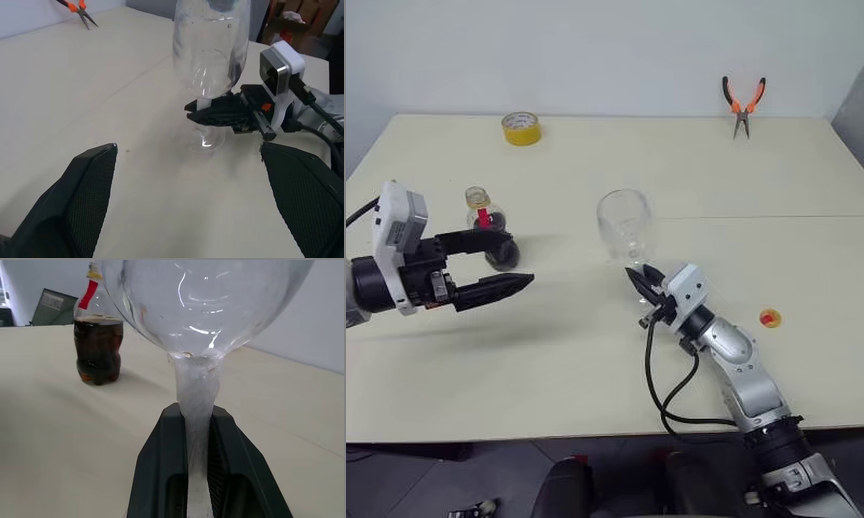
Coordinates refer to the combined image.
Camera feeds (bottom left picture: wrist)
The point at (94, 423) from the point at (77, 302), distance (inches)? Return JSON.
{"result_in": 6.4}

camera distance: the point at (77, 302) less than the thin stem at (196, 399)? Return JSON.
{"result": false}

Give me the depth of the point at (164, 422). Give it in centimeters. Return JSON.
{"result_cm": 7.1}

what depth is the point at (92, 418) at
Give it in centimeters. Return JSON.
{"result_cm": 25.0}

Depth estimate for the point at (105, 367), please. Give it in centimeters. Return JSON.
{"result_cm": 31.3}

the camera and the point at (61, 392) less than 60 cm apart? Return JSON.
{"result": true}

